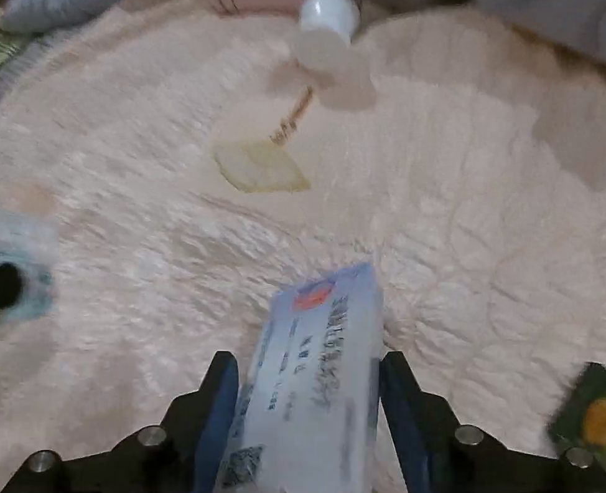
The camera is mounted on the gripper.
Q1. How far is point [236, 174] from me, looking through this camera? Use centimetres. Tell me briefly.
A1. 24.0 cm from the camera.

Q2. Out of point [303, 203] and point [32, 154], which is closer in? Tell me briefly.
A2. Point [303, 203], by the look of it.

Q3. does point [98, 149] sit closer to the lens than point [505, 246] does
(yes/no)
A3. No

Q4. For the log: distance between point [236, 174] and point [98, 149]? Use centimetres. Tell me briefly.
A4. Roughly 15.0 cm in a straight line.

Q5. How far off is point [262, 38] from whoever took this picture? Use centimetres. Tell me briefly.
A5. About 31.8 cm from the camera.

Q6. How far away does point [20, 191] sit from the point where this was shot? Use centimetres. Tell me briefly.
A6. 29.9 cm from the camera.

